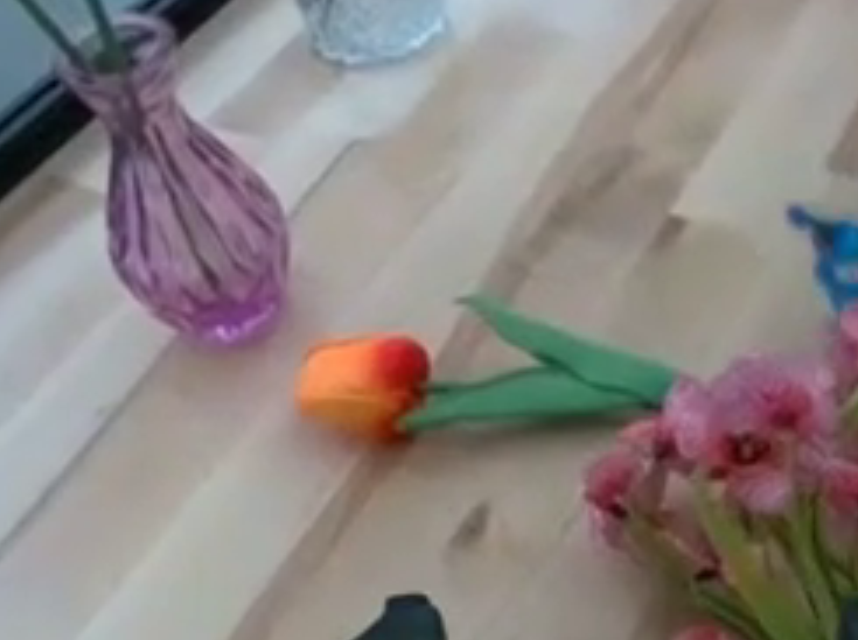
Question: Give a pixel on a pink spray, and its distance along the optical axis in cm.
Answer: 761,491, 28 cm

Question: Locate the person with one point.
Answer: not in frame

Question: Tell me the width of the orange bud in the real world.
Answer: 4 cm

